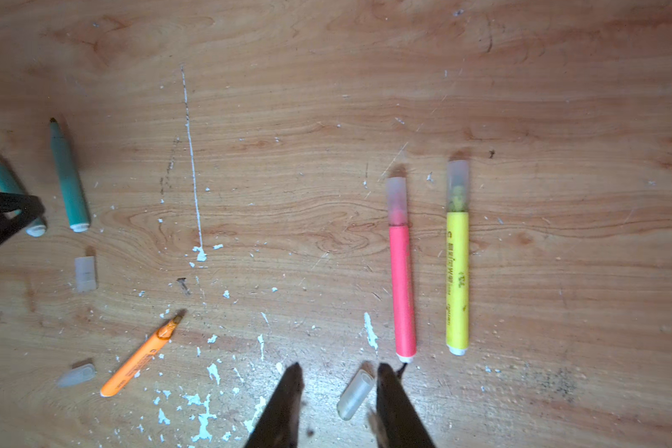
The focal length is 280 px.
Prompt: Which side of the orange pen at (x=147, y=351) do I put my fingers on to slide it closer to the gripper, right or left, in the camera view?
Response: Left

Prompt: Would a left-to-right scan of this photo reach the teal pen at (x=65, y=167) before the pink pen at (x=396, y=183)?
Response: Yes

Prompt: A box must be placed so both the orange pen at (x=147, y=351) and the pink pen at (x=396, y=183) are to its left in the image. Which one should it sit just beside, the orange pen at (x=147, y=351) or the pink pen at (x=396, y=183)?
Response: The pink pen

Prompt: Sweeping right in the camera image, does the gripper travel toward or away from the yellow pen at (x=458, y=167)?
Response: Toward

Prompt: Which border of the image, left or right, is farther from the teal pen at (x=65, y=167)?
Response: Right

